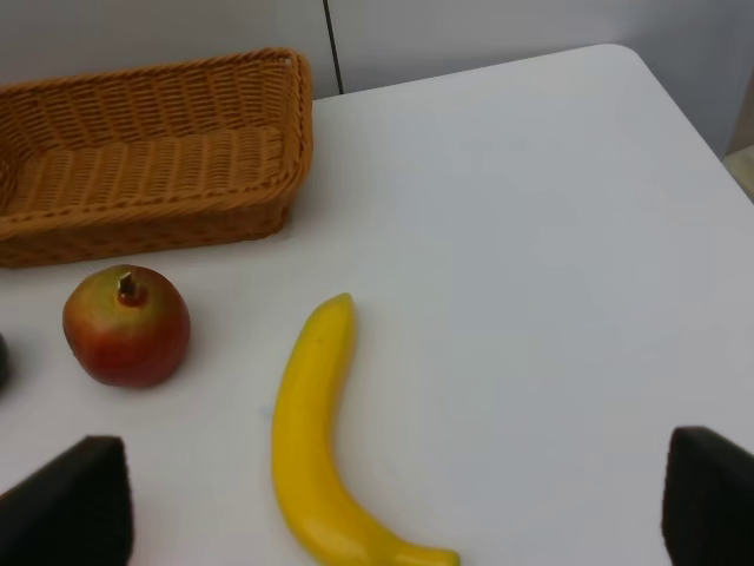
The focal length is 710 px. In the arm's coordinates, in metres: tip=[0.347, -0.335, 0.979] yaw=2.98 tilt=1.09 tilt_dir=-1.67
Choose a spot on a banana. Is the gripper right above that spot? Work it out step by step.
Banana: at (312, 448)
Spot straight below the gripper: below the image
Error right in the image ~ -0.066 m
Error up in the image ~ 0.128 m
Image right, in the arm's axes = (cos(yaw), sin(yaw)) = (cos(2.98), sin(2.98)) = (-0.987, 0.161)
Image up, in the arm's axes = (-sin(yaw), cos(yaw)) = (-0.161, -0.987)
Move = error right * image right + error up * image up = -0.066 * (-0.987, 0.161) + 0.128 * (-0.161, -0.987) = (0.045, -0.137) m
Goal = tip + move = (0.347, -0.335) + (0.045, -0.137) = (0.392, -0.472) m
Distance to move = sqrt(0.045**2 + (-0.137)**2) = 0.144 m
Lined up (within 0.02 m)? 0.144 >= 0.02, so no
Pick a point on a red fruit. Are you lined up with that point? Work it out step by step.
Red fruit: at (125, 327)
Spot straight below the gripper: below the image
Error right in the image ~ -0.172 m
Error up in the image ~ 0.193 m
Image right, in the arm's axes = (cos(yaw), sin(yaw)) = (cos(2.98), sin(2.98)) = (-0.987, 0.161)
Image up, in the arm's axes = (-sin(yaw), cos(yaw)) = (-0.161, -0.987)
Move = error right * image right + error up * image up = -0.172 * (-0.987, 0.161) + 0.193 * (-0.161, -0.987) = (0.139, -0.218) m
Goal = tip + move = (0.347, -0.335) + (0.139, -0.218) = (0.486, -0.553) m
Distance to move = sqrt(0.139**2 + (-0.218)**2) = 0.259 m
Lined up (within 0.02 m)? 0.259 >= 0.02, so no
